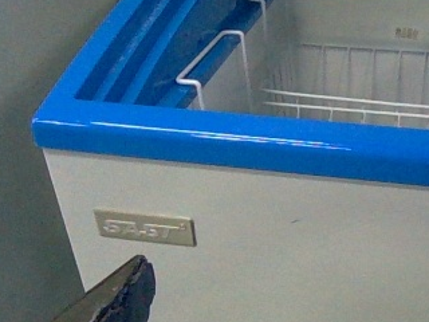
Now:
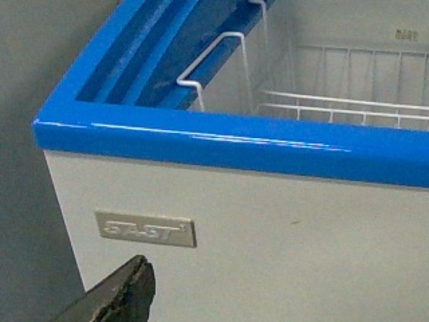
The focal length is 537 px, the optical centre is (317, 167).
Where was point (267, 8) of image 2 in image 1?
[267, 6]
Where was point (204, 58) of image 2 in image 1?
[203, 56]
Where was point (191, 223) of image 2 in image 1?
[190, 222]
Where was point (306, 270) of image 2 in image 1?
[306, 269]
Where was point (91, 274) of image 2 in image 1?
[91, 274]
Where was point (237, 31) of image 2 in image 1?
[237, 29]
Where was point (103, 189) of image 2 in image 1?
[103, 188]
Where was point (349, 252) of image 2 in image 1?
[349, 251]
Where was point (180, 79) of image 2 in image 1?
[179, 78]
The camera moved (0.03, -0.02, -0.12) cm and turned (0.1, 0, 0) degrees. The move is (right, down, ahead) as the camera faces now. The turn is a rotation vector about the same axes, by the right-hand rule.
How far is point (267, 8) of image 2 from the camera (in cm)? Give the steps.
In image 1: (267, 6)
Lens distortion: small
With the camera's turn undone = (267, 6) rotated by (-0.1, 0, 0) degrees = (267, 7)
Disparity in y = 7 - 8 = -1 px, too small to triangulate
Depth ≈ 65.6 cm
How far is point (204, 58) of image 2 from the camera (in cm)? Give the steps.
In image 1: (203, 56)
Lens distortion: small
With the camera's turn undone = (203, 56) rotated by (-0.1, 0, 0) degrees = (203, 57)
Disparity in x = 203 - 204 = -1 px, too small to triangulate
Depth ≈ 49.5 cm
